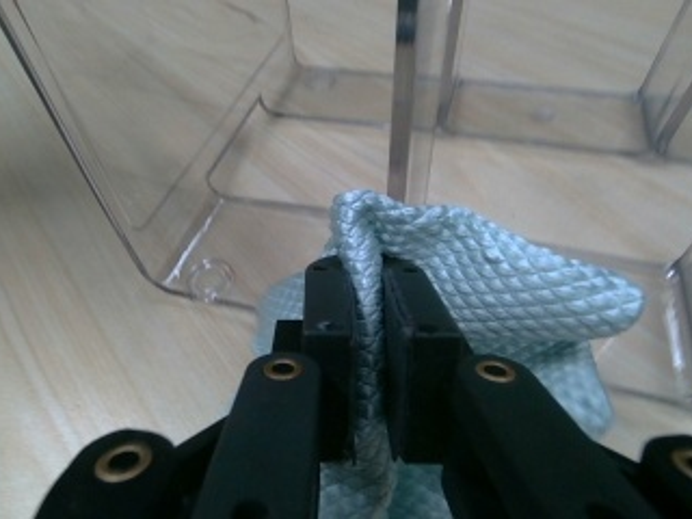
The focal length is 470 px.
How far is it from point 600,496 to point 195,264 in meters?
0.142

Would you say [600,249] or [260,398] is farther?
[600,249]

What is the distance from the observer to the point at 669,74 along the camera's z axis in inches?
8.83

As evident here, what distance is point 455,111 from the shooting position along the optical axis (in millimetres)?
214

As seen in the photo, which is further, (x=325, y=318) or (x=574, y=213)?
(x=574, y=213)

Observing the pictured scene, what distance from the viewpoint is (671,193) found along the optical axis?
17.7 cm

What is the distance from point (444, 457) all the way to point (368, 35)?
24.3cm

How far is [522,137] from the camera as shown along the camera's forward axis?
0.200 meters

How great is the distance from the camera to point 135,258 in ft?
0.545

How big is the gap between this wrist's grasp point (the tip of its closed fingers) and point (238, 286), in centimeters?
5.8

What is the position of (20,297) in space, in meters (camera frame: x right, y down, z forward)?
(-0.115, 0.013, 0.157)

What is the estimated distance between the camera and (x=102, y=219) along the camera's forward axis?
0.591ft

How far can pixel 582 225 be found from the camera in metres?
0.169

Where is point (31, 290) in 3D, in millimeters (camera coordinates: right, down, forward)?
(-112, 11, 159)

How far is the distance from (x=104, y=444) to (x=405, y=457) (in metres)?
0.044

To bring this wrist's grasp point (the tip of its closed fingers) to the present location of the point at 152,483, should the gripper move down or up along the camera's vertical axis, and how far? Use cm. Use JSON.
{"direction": "down", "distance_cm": 1.8}

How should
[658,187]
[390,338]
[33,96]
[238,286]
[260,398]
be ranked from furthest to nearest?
[33,96]
[658,187]
[238,286]
[390,338]
[260,398]

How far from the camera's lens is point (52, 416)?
0.427 ft

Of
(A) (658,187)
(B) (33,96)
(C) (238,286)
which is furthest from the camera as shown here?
(B) (33,96)

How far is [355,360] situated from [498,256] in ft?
0.141

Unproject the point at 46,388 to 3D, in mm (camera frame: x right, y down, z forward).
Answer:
(-91, 39, 136)

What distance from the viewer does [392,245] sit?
111mm

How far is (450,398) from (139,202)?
0.510 ft

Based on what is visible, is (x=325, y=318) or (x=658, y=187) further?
(x=658, y=187)

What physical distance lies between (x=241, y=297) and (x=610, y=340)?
0.113 metres

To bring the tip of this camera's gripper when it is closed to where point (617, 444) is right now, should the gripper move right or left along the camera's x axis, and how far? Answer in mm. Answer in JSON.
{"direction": "right", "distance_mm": 56}

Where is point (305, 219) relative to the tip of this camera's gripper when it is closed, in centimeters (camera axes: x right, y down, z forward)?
(-1.6, -2.1, 6.3)
